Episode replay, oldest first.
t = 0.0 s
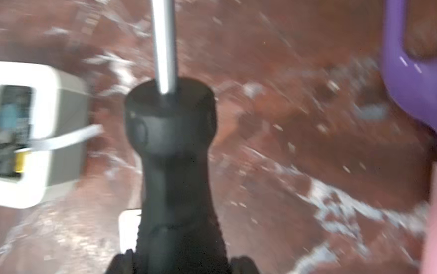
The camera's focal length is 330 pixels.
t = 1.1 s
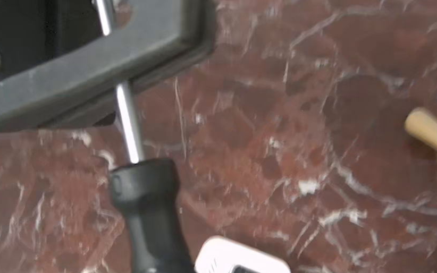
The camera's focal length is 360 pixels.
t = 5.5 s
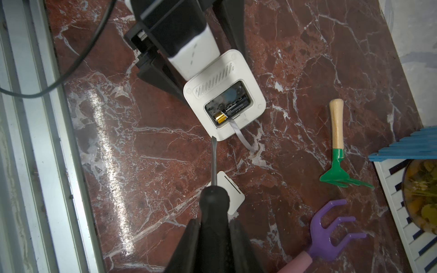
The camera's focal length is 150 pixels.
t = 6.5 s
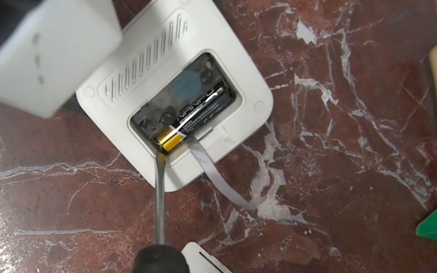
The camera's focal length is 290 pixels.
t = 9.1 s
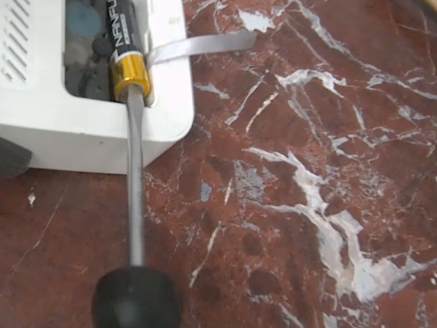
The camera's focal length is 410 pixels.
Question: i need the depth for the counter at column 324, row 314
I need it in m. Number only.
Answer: 0.19

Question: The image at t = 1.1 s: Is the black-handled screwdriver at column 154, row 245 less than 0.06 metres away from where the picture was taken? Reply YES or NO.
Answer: NO.

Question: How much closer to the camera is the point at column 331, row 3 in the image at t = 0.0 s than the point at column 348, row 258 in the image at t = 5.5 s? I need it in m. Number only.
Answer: 0.07

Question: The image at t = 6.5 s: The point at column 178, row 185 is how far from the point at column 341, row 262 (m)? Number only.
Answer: 0.16

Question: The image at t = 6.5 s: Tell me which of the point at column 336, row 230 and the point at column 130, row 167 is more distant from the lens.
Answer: point at column 336, row 230

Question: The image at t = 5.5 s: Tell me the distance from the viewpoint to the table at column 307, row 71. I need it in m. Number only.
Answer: 0.31

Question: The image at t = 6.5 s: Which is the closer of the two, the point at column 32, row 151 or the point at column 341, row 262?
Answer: point at column 32, row 151

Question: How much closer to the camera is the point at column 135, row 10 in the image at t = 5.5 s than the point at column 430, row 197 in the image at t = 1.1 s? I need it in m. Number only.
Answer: 0.25

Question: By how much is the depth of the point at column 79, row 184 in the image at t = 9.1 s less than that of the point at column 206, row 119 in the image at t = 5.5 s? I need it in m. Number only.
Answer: 0.03

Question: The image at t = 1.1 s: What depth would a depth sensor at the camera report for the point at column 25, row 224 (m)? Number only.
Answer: 0.48

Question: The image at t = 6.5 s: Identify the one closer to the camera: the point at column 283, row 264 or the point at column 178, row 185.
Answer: point at column 178, row 185

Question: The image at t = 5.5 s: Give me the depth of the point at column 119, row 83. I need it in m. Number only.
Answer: 0.23

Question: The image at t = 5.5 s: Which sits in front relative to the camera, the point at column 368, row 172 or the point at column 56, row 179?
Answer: point at column 56, row 179

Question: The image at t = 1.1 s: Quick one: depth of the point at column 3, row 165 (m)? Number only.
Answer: 0.57

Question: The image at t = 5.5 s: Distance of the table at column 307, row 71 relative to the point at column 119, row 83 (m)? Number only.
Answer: 0.35

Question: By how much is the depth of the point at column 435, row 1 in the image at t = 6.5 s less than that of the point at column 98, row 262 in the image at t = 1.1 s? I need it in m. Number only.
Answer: 0.08

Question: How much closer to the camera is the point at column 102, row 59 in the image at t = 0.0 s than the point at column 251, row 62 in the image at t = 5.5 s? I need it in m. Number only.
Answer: 0.05

